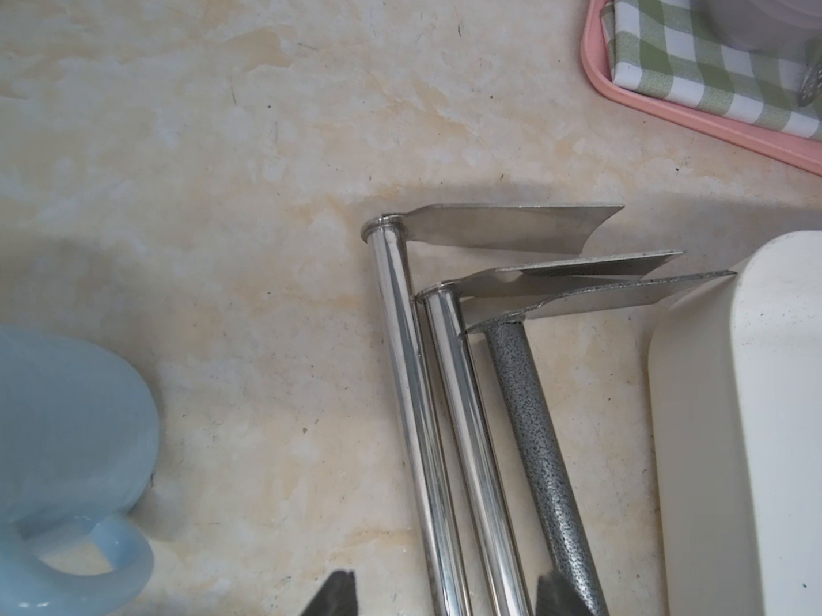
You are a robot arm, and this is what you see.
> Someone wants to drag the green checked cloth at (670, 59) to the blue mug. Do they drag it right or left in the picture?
Left.
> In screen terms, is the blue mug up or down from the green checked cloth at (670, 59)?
Down.
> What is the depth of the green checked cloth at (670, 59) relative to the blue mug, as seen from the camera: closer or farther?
Farther.
